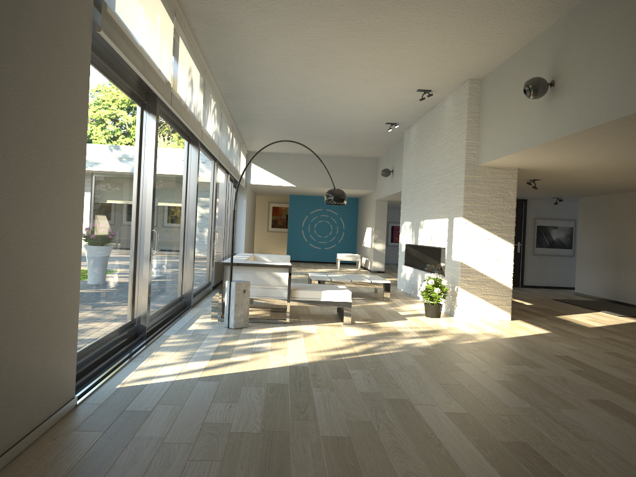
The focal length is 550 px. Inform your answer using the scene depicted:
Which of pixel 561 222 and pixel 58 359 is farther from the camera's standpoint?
pixel 561 222

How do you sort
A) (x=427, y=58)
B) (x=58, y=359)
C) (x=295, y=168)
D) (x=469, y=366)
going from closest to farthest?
(x=58, y=359)
(x=469, y=366)
(x=427, y=58)
(x=295, y=168)

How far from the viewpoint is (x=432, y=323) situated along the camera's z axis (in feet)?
21.3

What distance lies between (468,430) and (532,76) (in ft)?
12.8

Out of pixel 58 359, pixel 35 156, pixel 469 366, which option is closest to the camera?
pixel 35 156

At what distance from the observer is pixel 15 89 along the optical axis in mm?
2213

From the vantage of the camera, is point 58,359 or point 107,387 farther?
point 107,387

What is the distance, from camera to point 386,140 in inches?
463

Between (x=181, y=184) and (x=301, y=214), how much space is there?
37.9 feet

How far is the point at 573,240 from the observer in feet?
40.1

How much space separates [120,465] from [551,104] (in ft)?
15.1

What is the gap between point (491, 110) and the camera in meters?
6.59

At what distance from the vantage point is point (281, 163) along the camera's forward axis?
14.5 meters

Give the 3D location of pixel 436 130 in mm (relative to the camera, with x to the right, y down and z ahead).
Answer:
(1809, -1531, 8374)

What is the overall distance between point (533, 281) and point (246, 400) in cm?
1033

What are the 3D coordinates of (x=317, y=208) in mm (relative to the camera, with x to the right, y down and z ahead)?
(-31, -734, 18047)

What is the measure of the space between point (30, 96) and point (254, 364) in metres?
2.51

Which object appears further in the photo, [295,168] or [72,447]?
[295,168]

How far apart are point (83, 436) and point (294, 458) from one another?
1.01m

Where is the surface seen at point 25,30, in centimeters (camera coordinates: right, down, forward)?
(-121, -83, 227)

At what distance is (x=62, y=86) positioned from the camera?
2665mm

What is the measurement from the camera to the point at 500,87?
6.35 metres

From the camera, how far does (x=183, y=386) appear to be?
3.49 metres
